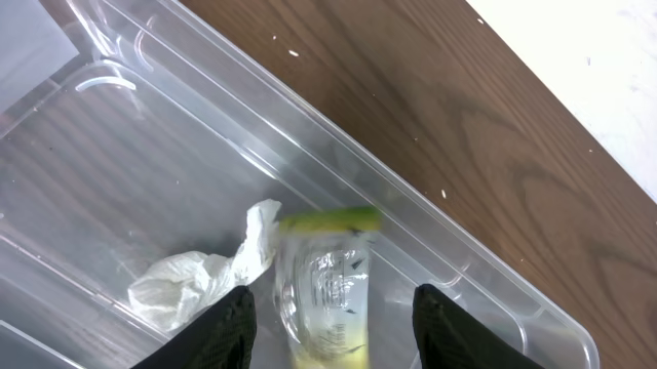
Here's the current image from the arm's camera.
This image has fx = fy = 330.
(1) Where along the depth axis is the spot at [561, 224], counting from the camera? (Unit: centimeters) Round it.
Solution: I'd say 30 centimeters.
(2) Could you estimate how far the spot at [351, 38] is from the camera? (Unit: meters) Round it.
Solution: Maybe 0.27 meters.
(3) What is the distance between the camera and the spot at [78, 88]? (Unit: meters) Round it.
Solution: About 0.20 meters.
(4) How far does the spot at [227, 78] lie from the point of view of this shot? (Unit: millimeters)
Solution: It's 226 millimeters away.
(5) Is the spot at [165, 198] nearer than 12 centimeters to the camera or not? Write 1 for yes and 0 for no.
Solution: 0
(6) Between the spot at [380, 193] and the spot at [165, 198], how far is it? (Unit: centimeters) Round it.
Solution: 14 centimeters
